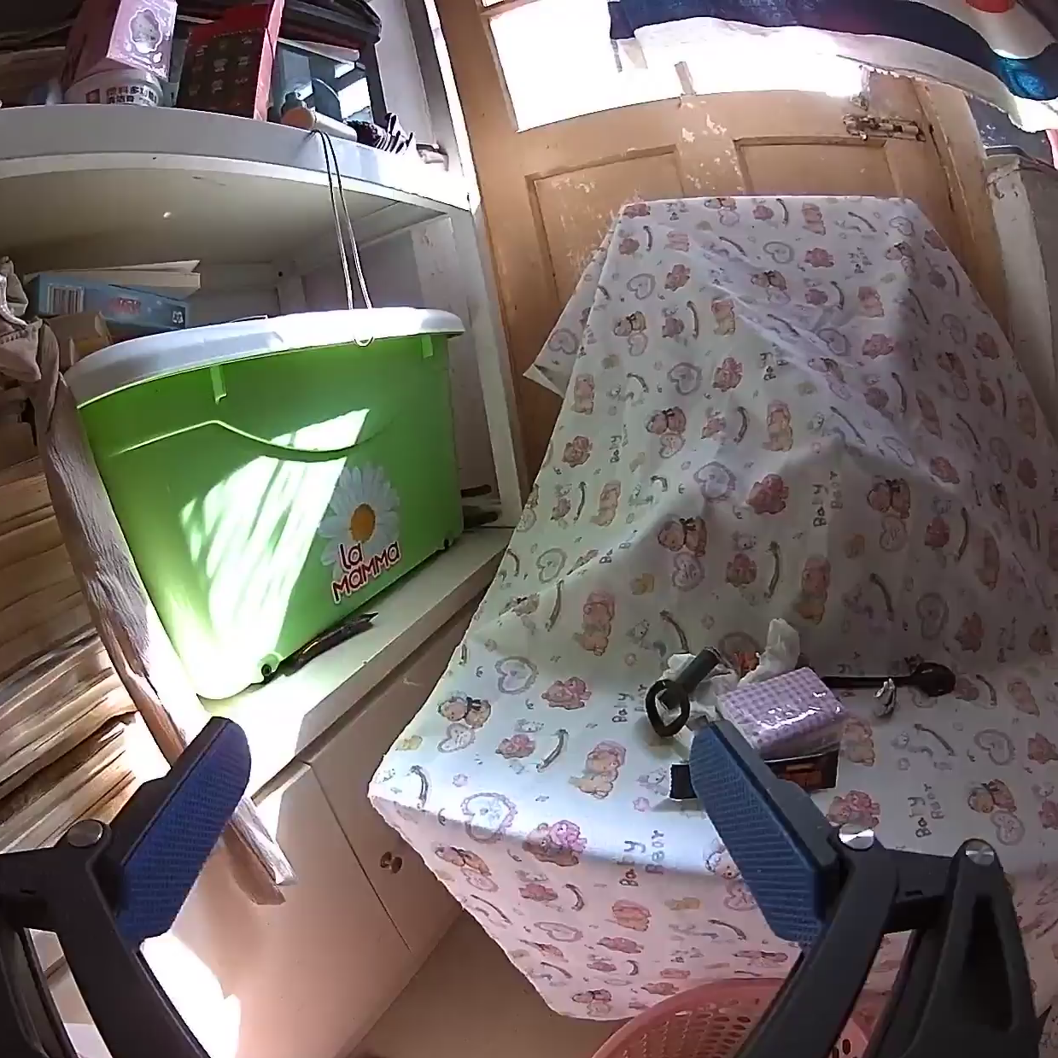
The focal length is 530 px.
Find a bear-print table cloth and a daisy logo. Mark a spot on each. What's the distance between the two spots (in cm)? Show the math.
Bear-print table cloth: at (800, 425), depth: about 32.7 cm
Daisy logo: at (359, 526), depth: about 48.0 cm
Offset in the image plane: about 35.7 cm
Depth offset = 48.0 - 32.7 = 15.3 cm
Straight-line distance = sqrt(offset in the image plane^2 + depth offset^2) = sqrt(35.7^2 + 15.3^2) = 38.8 cm
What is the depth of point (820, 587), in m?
0.317
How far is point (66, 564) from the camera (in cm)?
28.0
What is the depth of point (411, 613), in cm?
49.6
